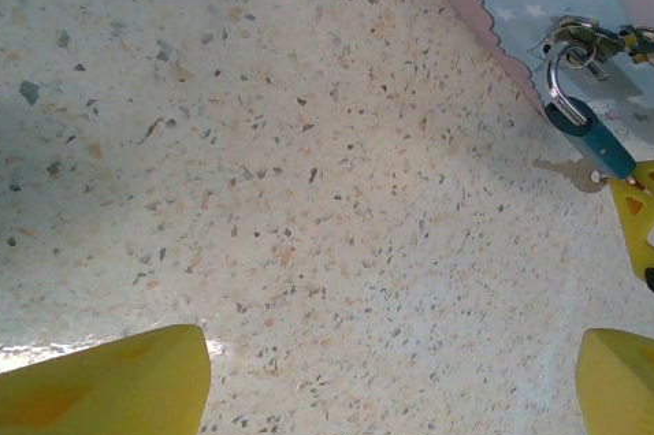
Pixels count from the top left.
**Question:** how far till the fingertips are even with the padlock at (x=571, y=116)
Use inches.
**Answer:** The axial distance from the jaws to the padlock at (x=571, y=116) is 3.3 inches.

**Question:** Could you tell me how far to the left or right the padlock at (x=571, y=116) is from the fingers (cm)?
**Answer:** Measured sideways from the fingers, the position of the padlock at (x=571, y=116) is 5.4 centimeters right.

